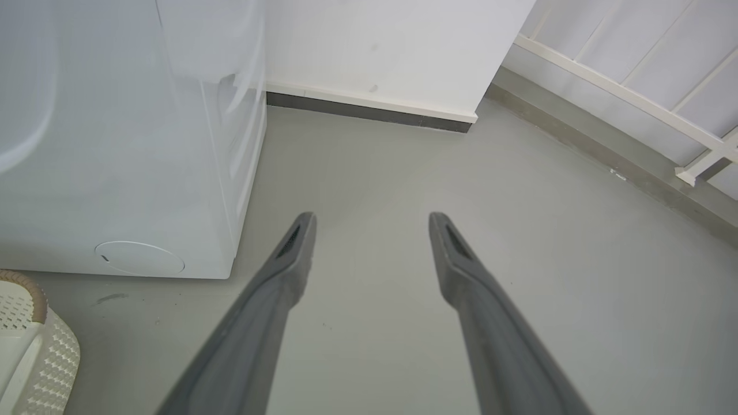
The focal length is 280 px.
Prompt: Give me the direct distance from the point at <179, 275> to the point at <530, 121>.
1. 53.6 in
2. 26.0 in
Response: 1. 53.6 in

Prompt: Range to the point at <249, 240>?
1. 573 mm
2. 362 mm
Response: 1. 573 mm

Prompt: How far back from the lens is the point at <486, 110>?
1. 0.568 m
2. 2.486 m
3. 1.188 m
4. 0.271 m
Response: 3. 1.188 m

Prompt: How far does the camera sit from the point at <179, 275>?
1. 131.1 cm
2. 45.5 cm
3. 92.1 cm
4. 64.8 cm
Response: 2. 45.5 cm

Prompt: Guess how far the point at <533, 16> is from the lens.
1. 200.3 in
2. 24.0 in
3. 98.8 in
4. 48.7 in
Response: 4. 48.7 in

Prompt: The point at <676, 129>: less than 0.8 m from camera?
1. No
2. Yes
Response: 1. No

